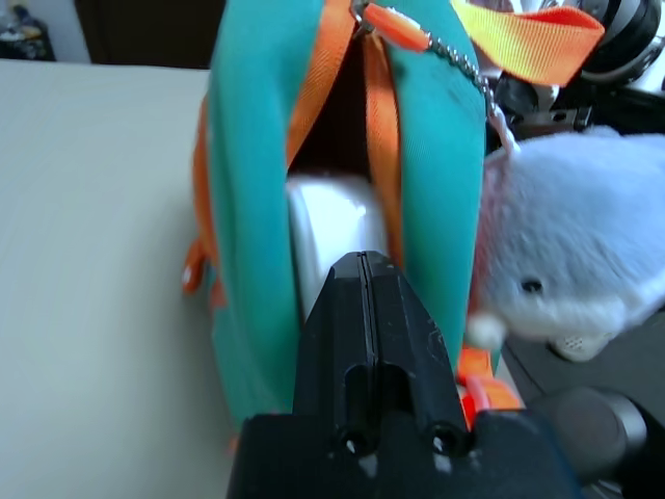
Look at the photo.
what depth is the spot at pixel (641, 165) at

11.9 centimetres

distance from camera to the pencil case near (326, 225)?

11.9 centimetres

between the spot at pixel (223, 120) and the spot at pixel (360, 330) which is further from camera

the spot at pixel (223, 120)

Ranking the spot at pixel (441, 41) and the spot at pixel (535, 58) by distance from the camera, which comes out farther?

the spot at pixel (535, 58)

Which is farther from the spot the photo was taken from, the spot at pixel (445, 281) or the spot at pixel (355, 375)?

the spot at pixel (445, 281)

